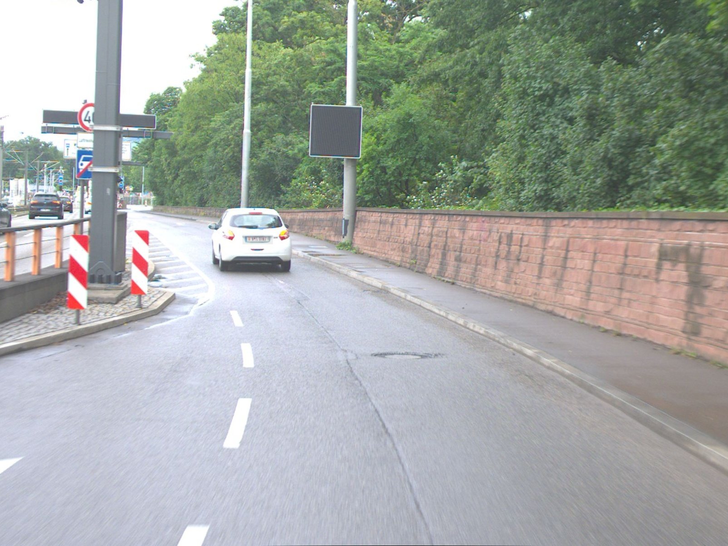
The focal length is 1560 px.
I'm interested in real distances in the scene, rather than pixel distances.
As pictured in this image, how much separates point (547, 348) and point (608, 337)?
1856mm

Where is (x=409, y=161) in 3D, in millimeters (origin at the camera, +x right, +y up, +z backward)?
(1485, 3612, -50996)

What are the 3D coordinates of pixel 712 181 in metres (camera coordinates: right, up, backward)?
(4.95, 1.29, -22.04)

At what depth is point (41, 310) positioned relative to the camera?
22297mm

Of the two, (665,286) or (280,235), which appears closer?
(665,286)

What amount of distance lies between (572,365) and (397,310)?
9511 mm

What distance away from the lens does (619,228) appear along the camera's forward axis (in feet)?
71.5

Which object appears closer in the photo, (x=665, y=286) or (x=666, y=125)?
(x=665, y=286)

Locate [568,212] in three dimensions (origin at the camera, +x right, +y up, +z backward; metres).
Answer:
(3.82, 1.12, -29.12)

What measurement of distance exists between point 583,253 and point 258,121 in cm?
5649

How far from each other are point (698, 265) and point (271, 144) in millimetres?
58034

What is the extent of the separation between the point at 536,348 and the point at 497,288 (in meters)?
8.86

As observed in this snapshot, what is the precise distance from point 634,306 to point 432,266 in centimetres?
1490

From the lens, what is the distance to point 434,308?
2687 cm

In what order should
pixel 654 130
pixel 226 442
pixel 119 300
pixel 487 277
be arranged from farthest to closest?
pixel 487 277 → pixel 654 130 → pixel 119 300 → pixel 226 442

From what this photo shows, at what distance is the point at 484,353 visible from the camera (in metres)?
20.3

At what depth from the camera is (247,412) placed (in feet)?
47.3

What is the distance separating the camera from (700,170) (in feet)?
73.1

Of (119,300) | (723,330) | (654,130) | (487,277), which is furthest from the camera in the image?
(487,277)

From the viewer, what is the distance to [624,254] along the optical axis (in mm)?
21370

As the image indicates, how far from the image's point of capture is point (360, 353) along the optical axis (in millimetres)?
20024

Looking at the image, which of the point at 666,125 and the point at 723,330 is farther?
the point at 666,125

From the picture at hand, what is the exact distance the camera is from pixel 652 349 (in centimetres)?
1959
